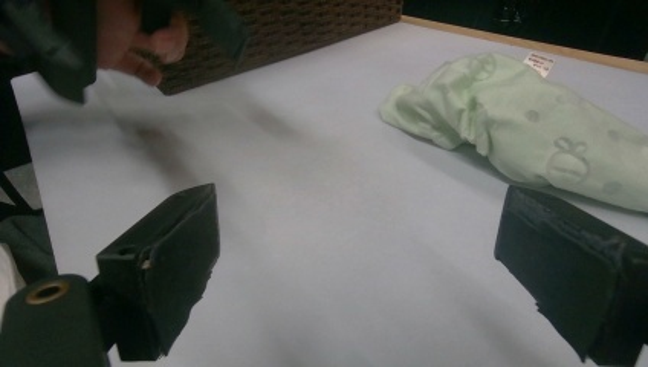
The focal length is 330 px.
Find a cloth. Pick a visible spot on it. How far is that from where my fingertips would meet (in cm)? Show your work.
Where the fingertips would meet: at (349, 202), depth ≈ 11.2 cm
Cloth: at (485, 103), depth ≈ 20.8 cm
Forward = object depth - fingertip depth = 20.8 - 11.2 = 9.6 cm
Right of the fingertips ≈ 9.3 cm
Down from the fingertips ≈ -5.7 cm
Straight-line distance = sqrt(forward^2 + right^2 + down^2) = sqrt(9.6^2 + 9.3^2 + (-5.7)^2) = 14.5 cm
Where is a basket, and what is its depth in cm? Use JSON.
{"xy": [294, 26], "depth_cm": 39.6}
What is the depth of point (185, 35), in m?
0.233
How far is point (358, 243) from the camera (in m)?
0.189
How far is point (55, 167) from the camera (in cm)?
26.7
